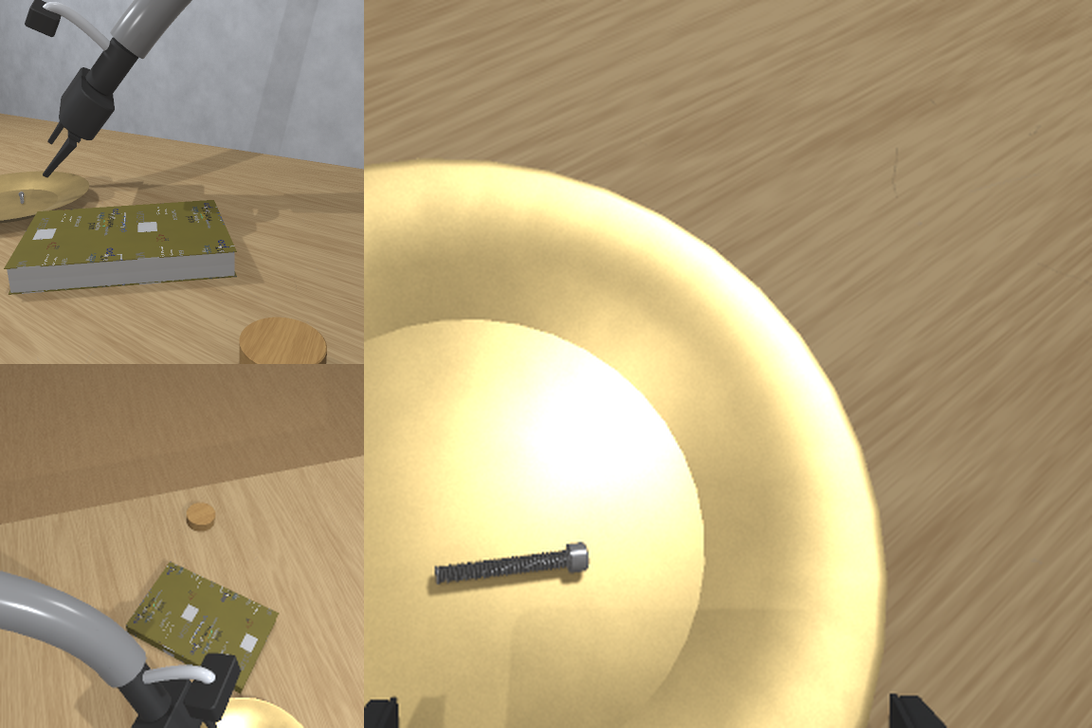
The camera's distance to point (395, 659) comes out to 8.4 inches.
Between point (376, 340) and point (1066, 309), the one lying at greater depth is point (1066, 309).
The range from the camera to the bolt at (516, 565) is 9.0 inches.
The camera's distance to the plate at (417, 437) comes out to 9.4 inches.
